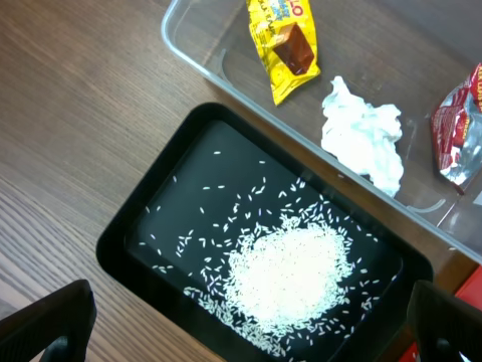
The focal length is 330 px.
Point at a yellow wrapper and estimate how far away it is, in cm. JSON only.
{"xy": [275, 14], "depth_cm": 27.1}
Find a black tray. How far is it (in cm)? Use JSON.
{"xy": [157, 219], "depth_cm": 33.5}
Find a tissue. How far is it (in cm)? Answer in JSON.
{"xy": [362, 127], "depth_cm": 29.6}
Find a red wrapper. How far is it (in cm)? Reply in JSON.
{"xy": [467, 116], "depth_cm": 27.8}
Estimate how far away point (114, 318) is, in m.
0.34
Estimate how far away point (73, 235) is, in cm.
33.8
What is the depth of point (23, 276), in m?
0.34
